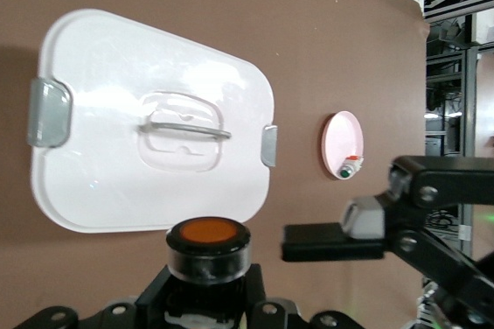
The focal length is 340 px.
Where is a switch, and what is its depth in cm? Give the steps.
Pixel: (207, 249)
Endpoints: (170, 252), (249, 252)
Apparent span = 249 - 170 = 79 px
Actual span ~ 2.9 cm
Distance = focal length * actual span / apparent span = 340 * 2.9 / 79 = 12.5 cm
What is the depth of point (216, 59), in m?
0.452
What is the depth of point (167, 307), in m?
0.128
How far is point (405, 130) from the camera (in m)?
1.188
